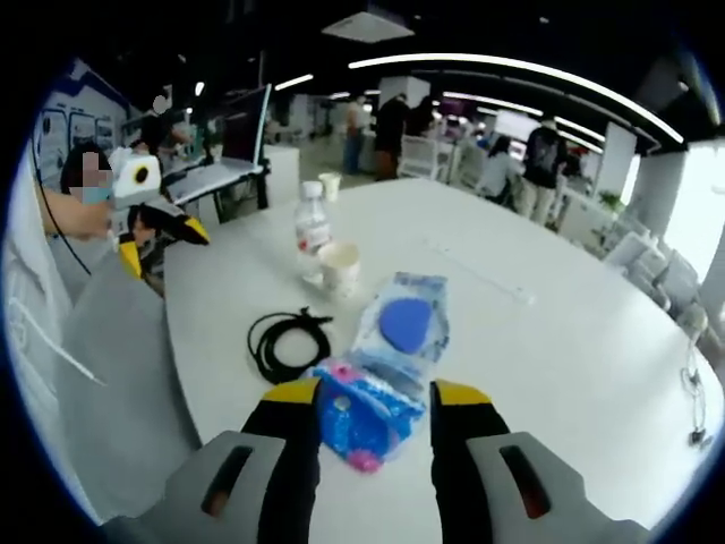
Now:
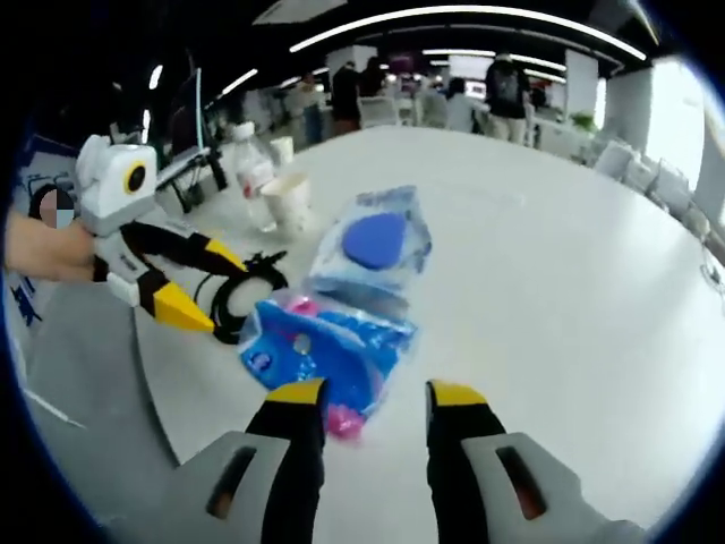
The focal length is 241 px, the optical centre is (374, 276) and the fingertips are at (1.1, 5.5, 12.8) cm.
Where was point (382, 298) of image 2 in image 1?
[404, 381]
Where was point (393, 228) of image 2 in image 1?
[421, 316]
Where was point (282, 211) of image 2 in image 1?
[334, 281]
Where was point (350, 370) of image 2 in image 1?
[374, 425]
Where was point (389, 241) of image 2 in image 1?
[416, 328]
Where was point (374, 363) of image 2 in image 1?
[395, 428]
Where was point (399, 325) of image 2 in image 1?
[414, 402]
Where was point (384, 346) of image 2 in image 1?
[401, 415]
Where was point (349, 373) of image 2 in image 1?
[373, 427]
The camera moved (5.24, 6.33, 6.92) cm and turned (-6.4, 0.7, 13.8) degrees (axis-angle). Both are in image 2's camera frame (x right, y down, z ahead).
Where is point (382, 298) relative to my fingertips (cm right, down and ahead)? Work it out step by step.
Match in image 1: (404, 381)
Lens distortion: too large to triangulate
Depth by eye ≈ 21.5 cm
Right of the camera = (x - centre x) · depth / focal length = (382 - 374) · 21.5 / 241 = 0.7 cm
Down from the camera = (y - centre y) · depth / focal length = (298 - 276) · 21.5 / 241 = 2.0 cm
From the fingertips = (right, down, depth) - fingertips = (0.7, 2.0, 21.5) - (1.1, 5.5, 12.8) = (-0.4, -3.5, 8.7) cm
Would the fingertips close on that exact spot? no
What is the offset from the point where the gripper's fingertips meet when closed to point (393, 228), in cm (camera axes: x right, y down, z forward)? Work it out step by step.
Match in image 1: (421, 316)
Lens distortion: small
Corrected for the turn = (421, 316) rotated by (6.4, -0.7, -13.8) degrees = (422, 277)
Shift in y = 277 - 228 = 49 px
Pixels from centre = 277 - 276 = 1 px
Depth = (focal length · move down - pixels from centre · move ahead) / shift = (241 · 6.33 - 1 · 6.92) / 49 = (1525.53 - 6.92) / 49 = 1518.61 / 49 = 31.0 cm
Right of the camera = (x - centre x) · depth / focal length = (393 - 374) · 31.0 / 241 = 2.4 cm
Down from the camera = (y - centre y) · depth / focal length = (228 - 276) · 31.0 / 241 = -6.2 cm
From the fingertips = (right, down, depth) - fingertips = (2.4, -6.2, 31.0) - (1.1, 5.5, 12.8) = (1.3, -11.7, 18.2) cm
Would the fingertips close on that exact spot? no
